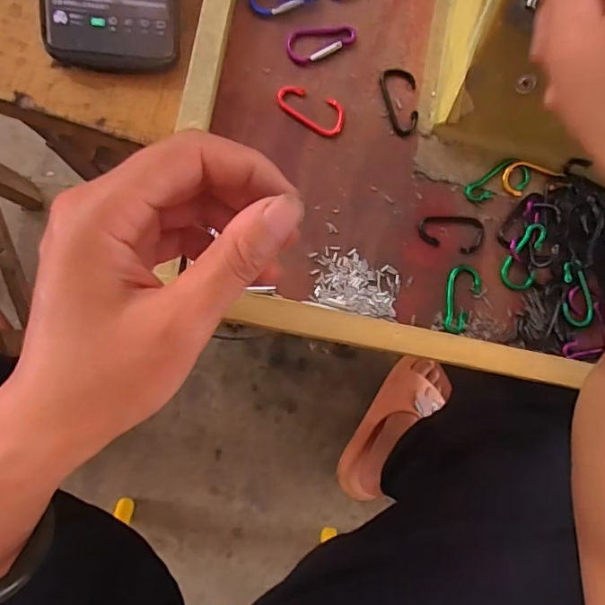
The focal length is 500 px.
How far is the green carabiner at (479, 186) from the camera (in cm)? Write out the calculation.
Endpoints: (463, 189), (530, 171)
Physical size ≈ 4.5 cm
Apparent size = √((530 - 463)² + (189 - 171)²) = 69 px
Depth = focal length × physical size / apparent size = 500 × 4.5 / 69 = 32.6 cm
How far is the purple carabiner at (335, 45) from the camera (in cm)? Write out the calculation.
Endpoints: (286, 53), (355, 30)
Physical size ≈ 4.6 cm
Apparent size = √((355 - 286)² + (53 - 30)²) = 73 px
Depth = focal length × physical size / apparent size = 500 × 4.6 / 73 = 31.5 cm
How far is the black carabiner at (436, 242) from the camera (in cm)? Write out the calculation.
Endpoints: (417, 229), (484, 237)
Physical size ≈ 4.4 cm
Apparent size = √((484 - 417)² + (237 - 229)²) = 67 px
Depth = focal length × physical size / apparent size = 500 × 4.4 / 67 = 32.8 cm
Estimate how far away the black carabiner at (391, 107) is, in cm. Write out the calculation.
Endpoints: (393, 68), (409, 136)
Physical size ≈ 4.5 cm
Apparent size = √((409 - 393)² + (136 - 68)²) = 70 px
Depth = focal length × physical size / apparent size = 500 × 4.5 / 70 = 32.1 cm
